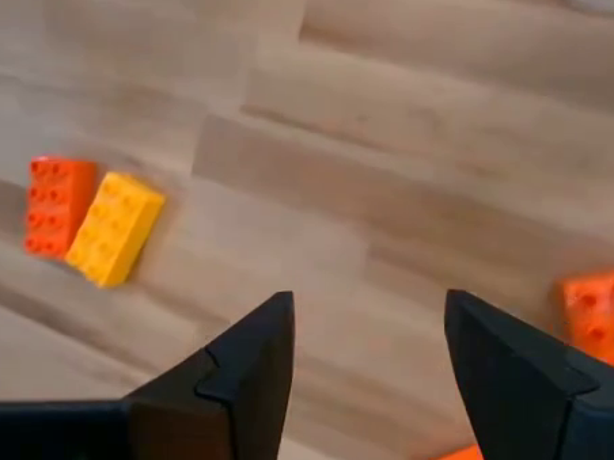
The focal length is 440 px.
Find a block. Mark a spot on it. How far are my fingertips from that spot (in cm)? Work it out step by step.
Where the fingertips would meet: at (374, 308), depth ≈ 10.9 cm
Block: at (114, 231), depth ≈ 26.5 cm
Ahead = object depth - fingertip depth = 26.5 - 10.9 = 15.6 cm
Right of the fingertips ≈ -14.2 cm
Down from the fingertips ≈ -2.0 cm
Total distance = sqrt(ahead^2 + right^2 + down^2) = sqrt(15.6^2 + (-14.2)^2 + (-2.0)^2) = 21.2 cm
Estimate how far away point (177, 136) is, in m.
0.274
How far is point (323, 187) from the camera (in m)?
0.251
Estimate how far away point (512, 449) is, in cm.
7.5
